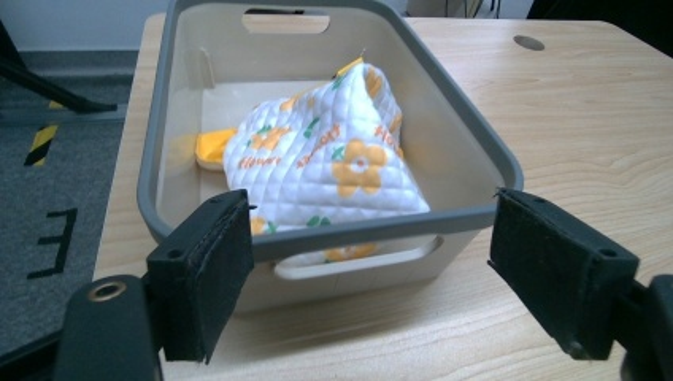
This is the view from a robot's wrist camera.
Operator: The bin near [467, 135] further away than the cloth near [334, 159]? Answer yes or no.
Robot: yes
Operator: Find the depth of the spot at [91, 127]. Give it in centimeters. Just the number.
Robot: 113.0
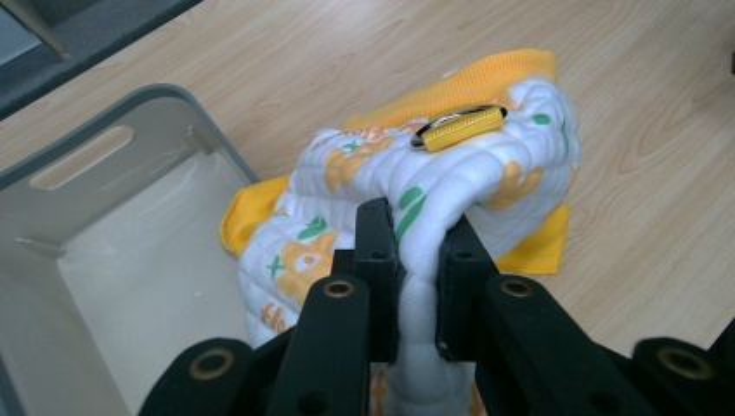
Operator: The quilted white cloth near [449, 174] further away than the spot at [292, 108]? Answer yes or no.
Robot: no
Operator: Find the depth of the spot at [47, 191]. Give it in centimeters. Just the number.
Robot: 29.7
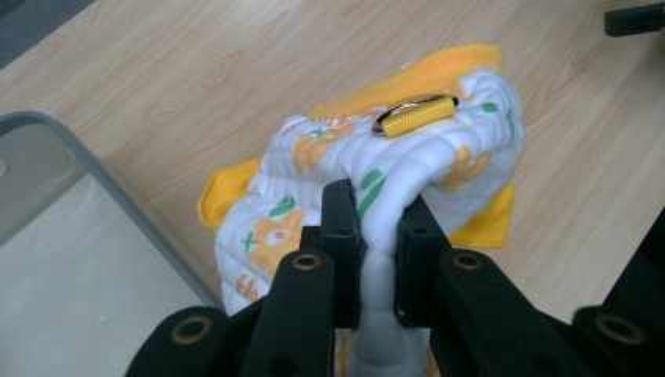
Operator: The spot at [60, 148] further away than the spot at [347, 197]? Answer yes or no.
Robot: yes
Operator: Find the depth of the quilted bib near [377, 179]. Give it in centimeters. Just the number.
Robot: 9.4
